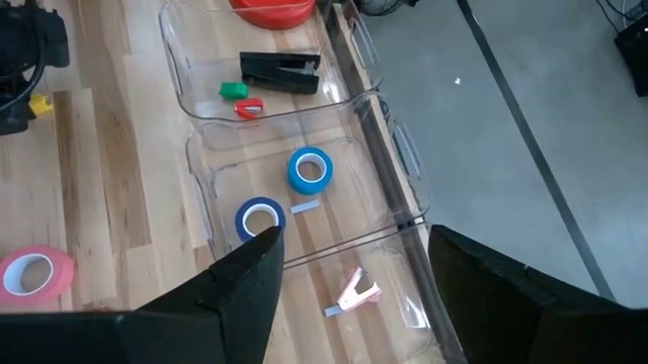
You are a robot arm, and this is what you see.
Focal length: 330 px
In the approach direction, what's the distance between the fingertips and the pink stapler remover? Tell me briefly.
Looks like 24.7 centimeters.
Need depth of the black stapler at (275, 71) from the camera. Tell me briefly.
Approximately 48.1 centimeters.
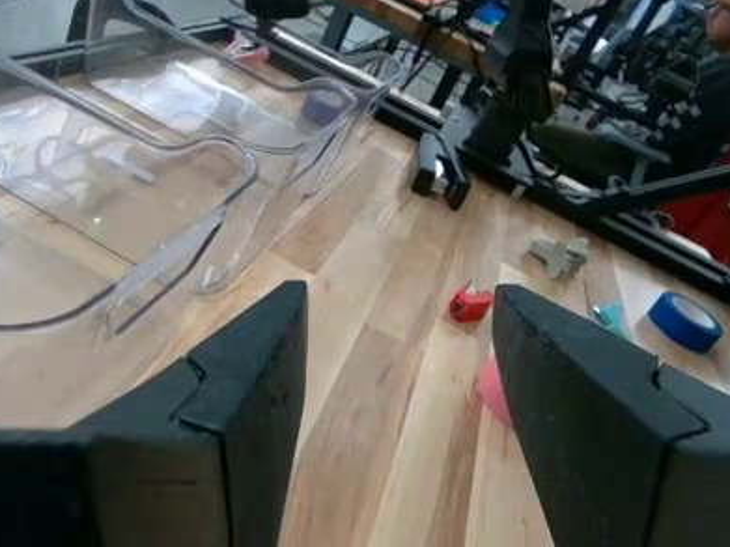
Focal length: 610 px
In the approach direction, what's the distance between the fingertips and the small red staple remover? Tell me briefly.
Looks like 30.4 centimeters.
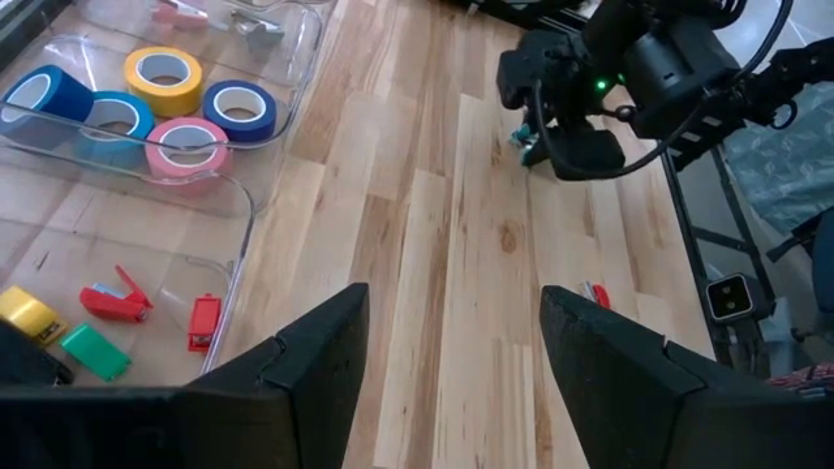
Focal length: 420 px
In the approach direction, what's the distance between the fingertips and the yellow roll at (151, 63)? Tell me briefly.
Looks like 30.8 centimeters.
